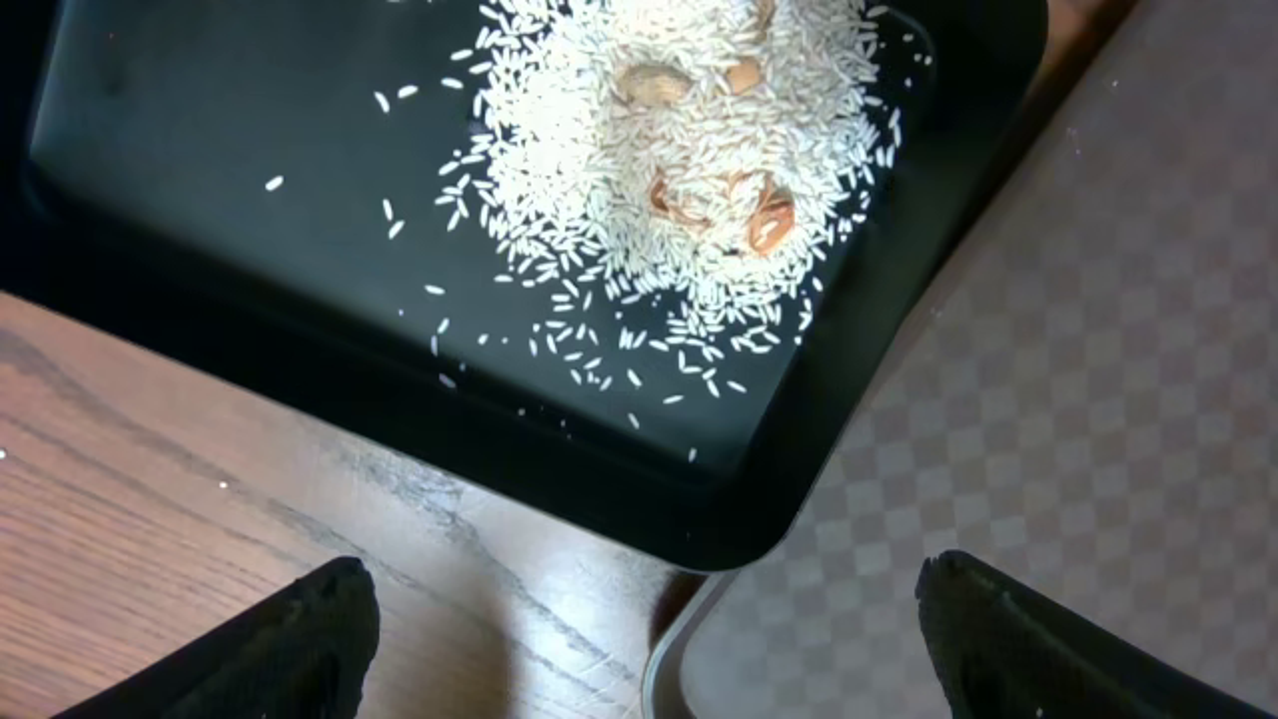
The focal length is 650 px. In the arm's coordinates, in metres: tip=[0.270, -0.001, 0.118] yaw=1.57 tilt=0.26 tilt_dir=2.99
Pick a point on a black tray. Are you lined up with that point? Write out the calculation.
Black tray: pixel (220, 300)
Spot straight below the gripper: (626, 388)
Gap right in the picture ≈ -0.131 m
Gap up in the picture ≈ 0.030 m
Picture right, in the arm's axes = (cos(yaw), sin(yaw)) = (cos(1.57), sin(1.57)) = (0.001, 1.000)
Picture up, in the arm's axes = (-sin(yaw), cos(yaw)) = (-1.000, 0.001)
Move = gap right × picture right + gap up × picture up = -0.131 × (0.001, 1.000) + 0.030 × (-1.000, 0.001) = (-0.030, -0.131) m
New position = tip + move = (0.270, -0.001) + (-0.030, -0.131) = (0.240, -0.132) m
Length of the move = √((-0.030)² + (-0.131)²) = 0.134 m
Lined up (within 0.02 m)? 0.134 ≥ 0.02, so no
